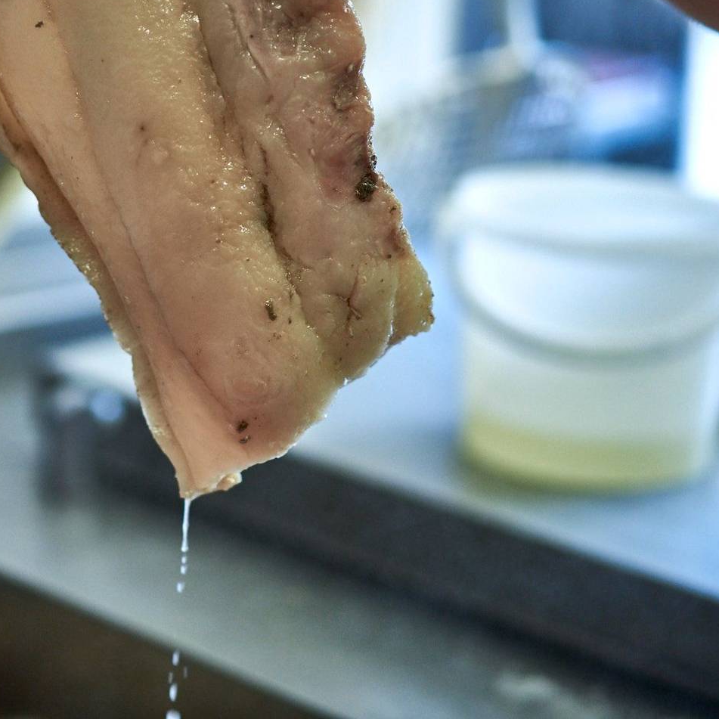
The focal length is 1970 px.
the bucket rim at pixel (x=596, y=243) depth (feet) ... 4.3
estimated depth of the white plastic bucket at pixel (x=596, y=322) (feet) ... 4.4
